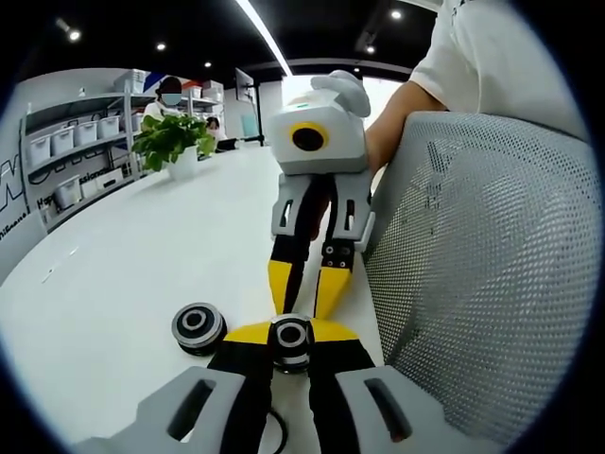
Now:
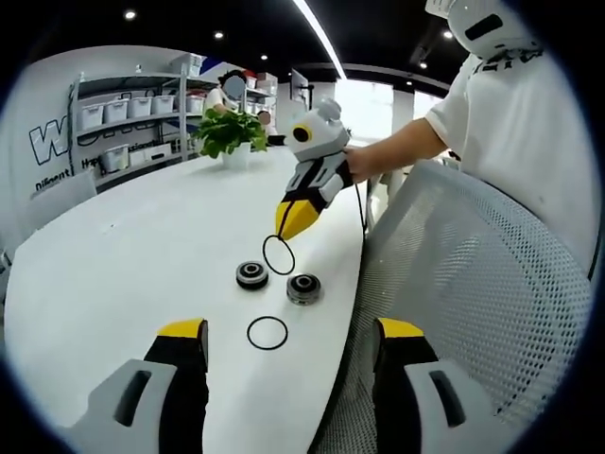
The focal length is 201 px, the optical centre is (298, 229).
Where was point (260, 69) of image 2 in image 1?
[205, 78]
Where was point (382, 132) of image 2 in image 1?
hidden
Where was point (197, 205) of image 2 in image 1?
[135, 229]
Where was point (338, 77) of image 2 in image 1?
[284, 74]
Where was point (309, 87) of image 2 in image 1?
[255, 85]
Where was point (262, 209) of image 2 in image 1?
[211, 218]
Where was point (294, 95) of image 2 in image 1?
[240, 94]
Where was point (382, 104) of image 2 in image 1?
hidden
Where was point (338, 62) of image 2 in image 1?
[283, 59]
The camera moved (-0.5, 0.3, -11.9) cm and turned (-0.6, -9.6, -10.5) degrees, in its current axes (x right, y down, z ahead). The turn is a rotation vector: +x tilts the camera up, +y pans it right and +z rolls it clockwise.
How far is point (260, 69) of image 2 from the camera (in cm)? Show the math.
Match in image 1: (205, 78)
Lens distortion: too large to triangulate
Depth by eye ≈ 360.9 cm
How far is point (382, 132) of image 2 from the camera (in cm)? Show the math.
Match in image 1: hidden, so can't triangulate
Depth by eye ≈ 454.9 cm
